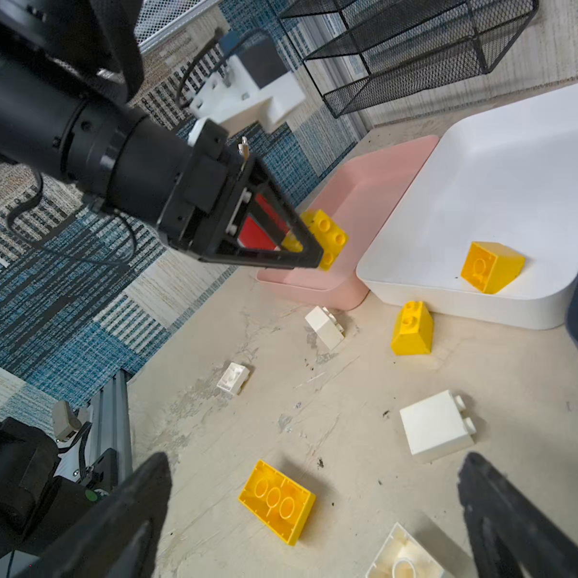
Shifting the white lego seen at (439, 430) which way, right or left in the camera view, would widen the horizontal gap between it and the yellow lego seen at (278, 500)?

right

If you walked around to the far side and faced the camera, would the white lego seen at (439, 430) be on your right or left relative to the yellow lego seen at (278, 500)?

left

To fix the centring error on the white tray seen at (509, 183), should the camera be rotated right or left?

right

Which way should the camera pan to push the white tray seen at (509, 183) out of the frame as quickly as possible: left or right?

left

